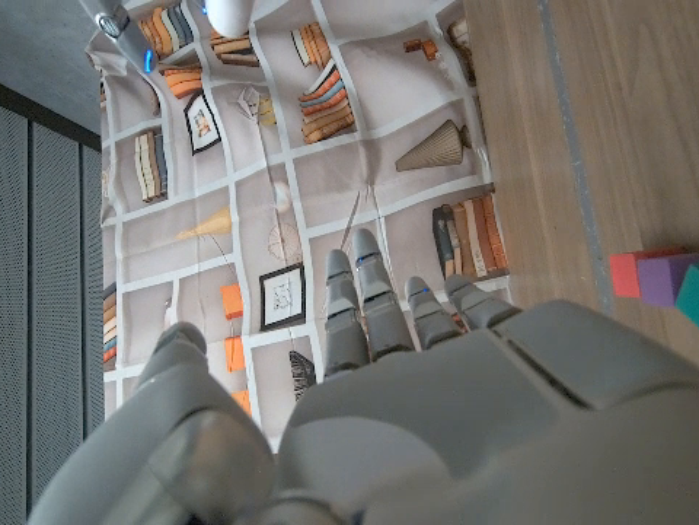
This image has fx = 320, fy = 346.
| front-most of pixel (44,127), pixel (415,166) | pixel (415,166) |
| more distant: pixel (252,37) or pixel (420,236) | pixel (252,37) |
| depth at pixel (123,136) (cm) | 77.5 |
| pixel (8,162) depth (cm) | 114.8 |
| pixel (661,150) range from camera (cm) | 20.6 |
| pixel (123,136) → pixel (252,37) length (cm) | 38.0 |
